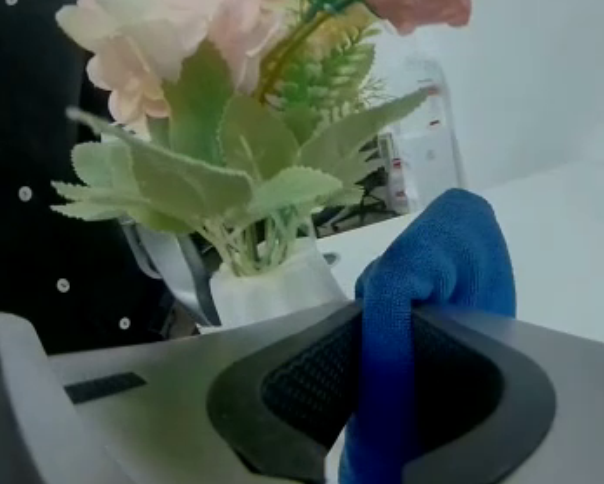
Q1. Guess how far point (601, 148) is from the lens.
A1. 38.2 centimeters

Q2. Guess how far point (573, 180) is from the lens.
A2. 42.1 centimeters

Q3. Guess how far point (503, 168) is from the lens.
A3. 91.6 centimeters

